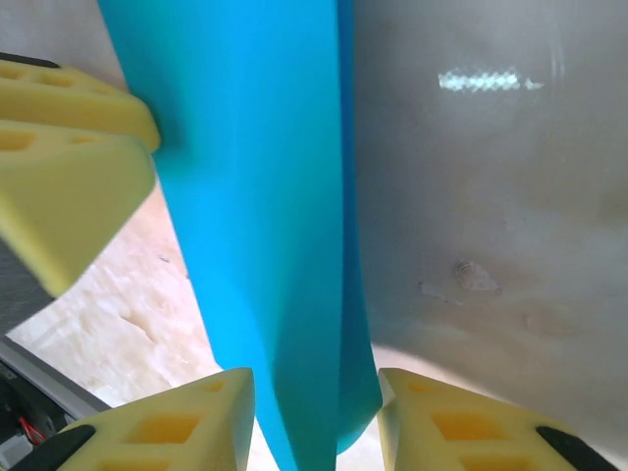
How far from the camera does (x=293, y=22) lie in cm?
7.7

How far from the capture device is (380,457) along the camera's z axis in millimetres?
122

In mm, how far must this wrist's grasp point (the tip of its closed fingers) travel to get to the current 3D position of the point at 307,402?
8

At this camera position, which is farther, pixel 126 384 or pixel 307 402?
pixel 126 384

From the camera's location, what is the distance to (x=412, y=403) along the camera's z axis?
71 millimetres

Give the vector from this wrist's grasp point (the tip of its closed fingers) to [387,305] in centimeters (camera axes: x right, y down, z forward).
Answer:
(1.8, -1.8, 0.6)

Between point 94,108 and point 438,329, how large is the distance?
10.7cm

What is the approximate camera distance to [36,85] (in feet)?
0.325

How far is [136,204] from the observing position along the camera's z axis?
9.8cm

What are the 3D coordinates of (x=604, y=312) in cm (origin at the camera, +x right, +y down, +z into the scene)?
(5.5, 1.4, 7.2)

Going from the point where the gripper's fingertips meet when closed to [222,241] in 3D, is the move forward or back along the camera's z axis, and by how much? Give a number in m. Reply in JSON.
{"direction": "forward", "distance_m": 0.027}

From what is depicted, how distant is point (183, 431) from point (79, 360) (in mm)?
223

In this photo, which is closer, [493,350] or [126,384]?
[493,350]

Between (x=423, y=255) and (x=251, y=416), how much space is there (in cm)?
5.5

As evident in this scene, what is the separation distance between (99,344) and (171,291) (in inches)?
3.92

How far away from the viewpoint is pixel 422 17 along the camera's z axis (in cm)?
7.2

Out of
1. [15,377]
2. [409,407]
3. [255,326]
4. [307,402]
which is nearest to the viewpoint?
[409,407]

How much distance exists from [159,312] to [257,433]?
0.066 meters

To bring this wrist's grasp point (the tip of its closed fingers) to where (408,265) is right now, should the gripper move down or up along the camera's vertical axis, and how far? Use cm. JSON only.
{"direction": "up", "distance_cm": 2.9}

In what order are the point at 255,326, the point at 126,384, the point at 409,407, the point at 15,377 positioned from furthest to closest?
the point at 15,377
the point at 126,384
the point at 255,326
the point at 409,407

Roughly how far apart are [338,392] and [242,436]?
0.023m

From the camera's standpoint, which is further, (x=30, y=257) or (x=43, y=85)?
(x=43, y=85)

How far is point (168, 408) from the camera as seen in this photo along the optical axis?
0.229ft

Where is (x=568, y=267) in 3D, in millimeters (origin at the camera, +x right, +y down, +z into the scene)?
(49, 5, 73)

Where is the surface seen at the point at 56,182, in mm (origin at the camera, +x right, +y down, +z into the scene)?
(-53, -12, 78)

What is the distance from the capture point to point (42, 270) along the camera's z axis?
77mm

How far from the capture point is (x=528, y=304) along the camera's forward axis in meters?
0.080
